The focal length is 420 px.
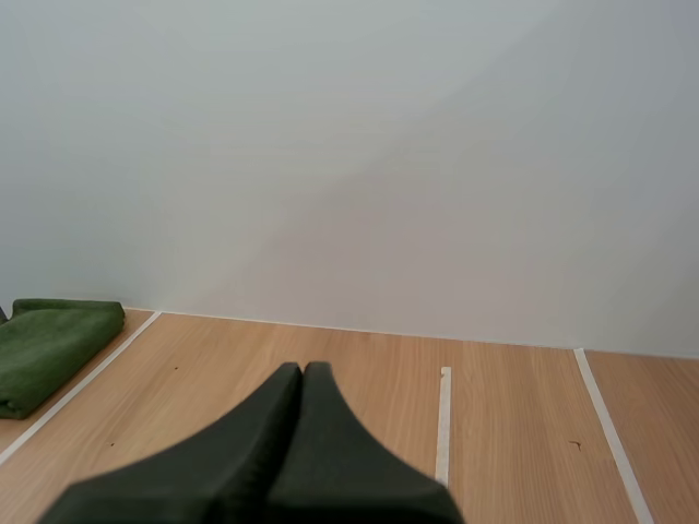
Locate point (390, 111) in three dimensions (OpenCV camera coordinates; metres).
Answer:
(0.039, -0.165, 0.452)

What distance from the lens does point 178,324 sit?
0.63 metres

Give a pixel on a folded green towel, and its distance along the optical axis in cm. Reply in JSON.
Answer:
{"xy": [49, 347], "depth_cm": 54.1}

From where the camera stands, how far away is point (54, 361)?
20.33 inches

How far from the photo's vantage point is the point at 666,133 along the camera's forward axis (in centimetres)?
40.7

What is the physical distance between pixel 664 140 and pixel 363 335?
0.41m

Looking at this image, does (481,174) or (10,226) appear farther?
(10,226)

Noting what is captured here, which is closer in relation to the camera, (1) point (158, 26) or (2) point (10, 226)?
(1) point (158, 26)

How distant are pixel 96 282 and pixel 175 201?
232 millimetres

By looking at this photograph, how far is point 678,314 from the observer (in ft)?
1.60

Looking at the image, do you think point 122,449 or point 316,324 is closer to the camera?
point 122,449

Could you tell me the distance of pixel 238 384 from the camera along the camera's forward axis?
0.51 meters

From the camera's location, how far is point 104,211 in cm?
59.8

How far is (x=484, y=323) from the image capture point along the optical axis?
1.803 feet

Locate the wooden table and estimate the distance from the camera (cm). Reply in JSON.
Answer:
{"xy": [360, 393], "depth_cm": 49.0}

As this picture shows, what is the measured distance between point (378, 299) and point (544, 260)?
0.21 m

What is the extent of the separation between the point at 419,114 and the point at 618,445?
0.39 metres

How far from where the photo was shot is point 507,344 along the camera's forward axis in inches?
21.84

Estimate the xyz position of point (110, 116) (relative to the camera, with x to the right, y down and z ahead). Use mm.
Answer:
(-303, -186, 522)
